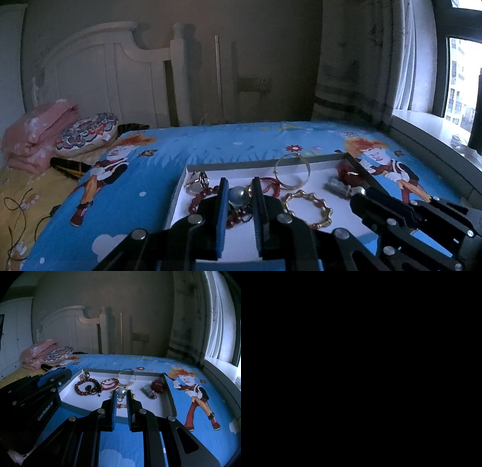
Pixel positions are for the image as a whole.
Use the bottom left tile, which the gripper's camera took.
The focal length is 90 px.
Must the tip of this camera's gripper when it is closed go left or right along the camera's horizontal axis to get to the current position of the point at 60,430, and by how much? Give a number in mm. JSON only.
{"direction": "left", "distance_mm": 44}

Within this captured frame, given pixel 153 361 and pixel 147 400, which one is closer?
pixel 147 400

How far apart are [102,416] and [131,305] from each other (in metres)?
1.020

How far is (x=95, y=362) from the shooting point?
0.464 metres

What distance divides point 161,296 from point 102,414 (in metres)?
1.085

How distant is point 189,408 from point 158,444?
0.724ft

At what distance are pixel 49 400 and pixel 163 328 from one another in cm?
101.8

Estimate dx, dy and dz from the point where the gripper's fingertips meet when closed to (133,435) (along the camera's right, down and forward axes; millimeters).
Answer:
(23, 87, 16)

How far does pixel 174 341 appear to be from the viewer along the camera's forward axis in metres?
0.612

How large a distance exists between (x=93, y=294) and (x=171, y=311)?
0.884 m

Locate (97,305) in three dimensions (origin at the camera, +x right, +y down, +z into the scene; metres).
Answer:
(-0.266, -0.744, 0.843)

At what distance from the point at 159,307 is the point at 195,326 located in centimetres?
47.5

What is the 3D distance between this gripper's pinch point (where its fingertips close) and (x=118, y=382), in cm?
16.4

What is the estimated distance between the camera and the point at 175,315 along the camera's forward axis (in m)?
0.551

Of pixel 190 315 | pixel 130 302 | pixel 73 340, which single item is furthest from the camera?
pixel 73 340

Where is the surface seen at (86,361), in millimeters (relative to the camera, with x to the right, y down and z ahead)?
(-188, -49, 473)

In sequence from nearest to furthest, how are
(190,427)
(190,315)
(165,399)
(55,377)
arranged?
(55,377) < (190,427) < (165,399) < (190,315)

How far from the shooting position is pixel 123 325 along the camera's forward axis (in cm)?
90.5

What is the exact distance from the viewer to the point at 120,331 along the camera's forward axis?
3.066 feet

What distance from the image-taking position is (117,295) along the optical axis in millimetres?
759

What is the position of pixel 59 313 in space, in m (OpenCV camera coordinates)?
(-0.857, -0.797, 0.895)

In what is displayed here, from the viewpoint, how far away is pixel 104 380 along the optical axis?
0.311 metres

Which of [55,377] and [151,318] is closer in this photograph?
[55,377]

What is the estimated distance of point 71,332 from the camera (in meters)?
1.013

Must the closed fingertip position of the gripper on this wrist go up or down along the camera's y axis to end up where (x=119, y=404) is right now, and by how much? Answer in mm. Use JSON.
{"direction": "down", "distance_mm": 44}

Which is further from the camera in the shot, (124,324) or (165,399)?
(124,324)

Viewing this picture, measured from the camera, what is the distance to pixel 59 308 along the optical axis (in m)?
0.910
